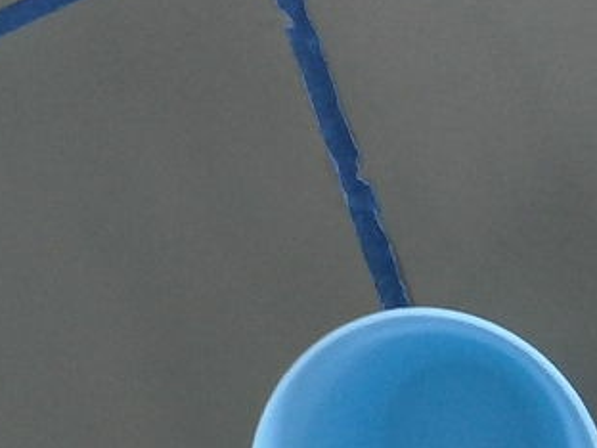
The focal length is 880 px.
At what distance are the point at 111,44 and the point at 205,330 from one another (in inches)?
4.17

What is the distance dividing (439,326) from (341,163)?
0.091 m

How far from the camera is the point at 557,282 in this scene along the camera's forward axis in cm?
26.3

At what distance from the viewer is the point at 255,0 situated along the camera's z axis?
0.981ft

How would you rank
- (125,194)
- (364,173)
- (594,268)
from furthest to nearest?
(125,194) → (364,173) → (594,268)

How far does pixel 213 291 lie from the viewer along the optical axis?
0.295 m

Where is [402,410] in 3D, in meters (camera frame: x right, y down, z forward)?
(0.030, 0.054, 0.256)

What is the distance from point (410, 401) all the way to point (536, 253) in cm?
5.9

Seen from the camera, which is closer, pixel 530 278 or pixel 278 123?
pixel 530 278

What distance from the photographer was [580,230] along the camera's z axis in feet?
0.861

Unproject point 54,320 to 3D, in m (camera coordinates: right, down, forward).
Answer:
(-0.084, 0.033, 0.311)

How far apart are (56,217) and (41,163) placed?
0.020 metres

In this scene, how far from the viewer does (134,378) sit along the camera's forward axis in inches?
11.83

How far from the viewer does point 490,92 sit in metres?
0.274

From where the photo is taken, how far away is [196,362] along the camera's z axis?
0.967 feet

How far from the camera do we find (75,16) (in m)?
0.319

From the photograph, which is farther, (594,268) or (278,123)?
(278,123)

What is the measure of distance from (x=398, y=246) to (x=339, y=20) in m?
0.077

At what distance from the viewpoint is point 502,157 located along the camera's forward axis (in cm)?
27.1

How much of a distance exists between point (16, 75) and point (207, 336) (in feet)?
0.392

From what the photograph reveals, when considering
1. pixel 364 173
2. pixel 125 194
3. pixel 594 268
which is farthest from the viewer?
pixel 125 194

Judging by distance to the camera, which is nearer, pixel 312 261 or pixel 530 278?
pixel 530 278

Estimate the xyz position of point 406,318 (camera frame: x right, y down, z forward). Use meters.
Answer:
(0.024, 0.021, 0.196)
